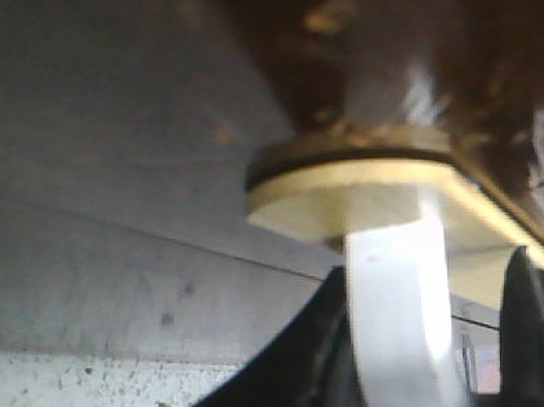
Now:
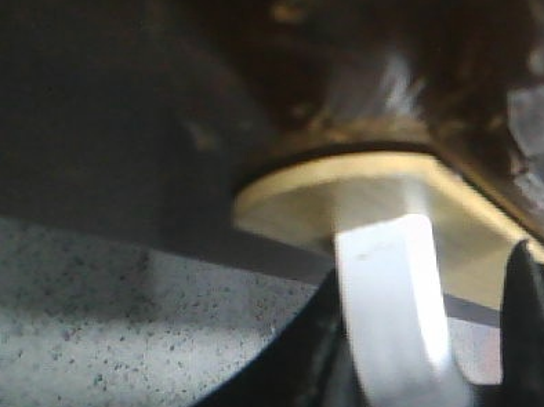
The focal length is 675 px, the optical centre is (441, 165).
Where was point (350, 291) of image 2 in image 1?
moved
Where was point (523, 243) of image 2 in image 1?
moved
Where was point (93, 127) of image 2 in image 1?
moved
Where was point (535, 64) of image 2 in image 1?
moved
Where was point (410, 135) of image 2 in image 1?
moved
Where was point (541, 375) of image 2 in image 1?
on the gripper
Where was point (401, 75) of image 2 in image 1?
moved
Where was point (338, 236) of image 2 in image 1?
moved
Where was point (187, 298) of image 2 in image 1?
out of view
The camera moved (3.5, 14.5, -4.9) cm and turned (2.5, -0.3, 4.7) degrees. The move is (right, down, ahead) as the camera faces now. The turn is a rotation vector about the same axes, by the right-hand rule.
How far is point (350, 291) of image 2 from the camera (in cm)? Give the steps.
Match in image 1: it moved, so can't triangulate
Estimated depth ≈ 9.7 cm
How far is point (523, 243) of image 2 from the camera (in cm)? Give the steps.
Match in image 1: it moved, so can't triangulate
Estimated depth ≈ 12.3 cm
